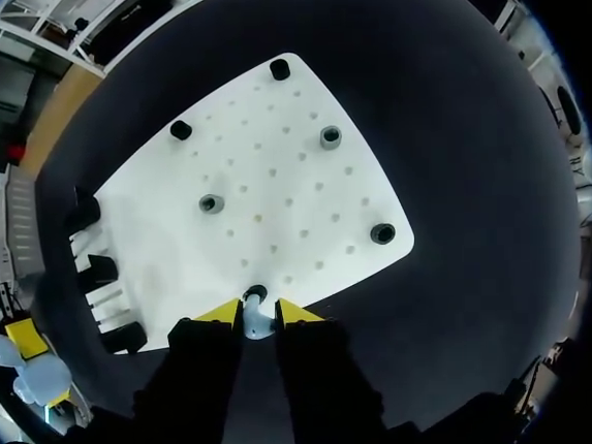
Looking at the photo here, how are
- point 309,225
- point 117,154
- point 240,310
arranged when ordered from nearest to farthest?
point 240,310 < point 309,225 < point 117,154

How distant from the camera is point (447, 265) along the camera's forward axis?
0.12 metres

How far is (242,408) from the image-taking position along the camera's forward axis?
0.13m

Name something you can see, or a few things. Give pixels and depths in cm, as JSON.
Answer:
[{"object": "earbud", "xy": [254, 304], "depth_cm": 9.8}]

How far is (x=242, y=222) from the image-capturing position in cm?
12.8

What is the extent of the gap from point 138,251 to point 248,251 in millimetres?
92

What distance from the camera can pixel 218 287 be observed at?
0.13 metres

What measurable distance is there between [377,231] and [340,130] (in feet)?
0.21

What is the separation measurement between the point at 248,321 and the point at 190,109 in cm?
14.7

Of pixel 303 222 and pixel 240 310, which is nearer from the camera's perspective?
pixel 240 310

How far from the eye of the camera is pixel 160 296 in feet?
0.44

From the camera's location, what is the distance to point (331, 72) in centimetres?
12.9

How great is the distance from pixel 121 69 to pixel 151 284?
0.26m

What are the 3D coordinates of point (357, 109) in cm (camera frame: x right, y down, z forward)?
(4.3, -7.3, 12.7)

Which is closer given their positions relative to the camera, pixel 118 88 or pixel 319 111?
pixel 319 111

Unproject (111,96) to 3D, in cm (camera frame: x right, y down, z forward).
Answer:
(-20.8, -15.0, 15.3)

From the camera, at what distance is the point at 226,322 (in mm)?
81

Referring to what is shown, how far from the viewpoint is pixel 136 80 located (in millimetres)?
148
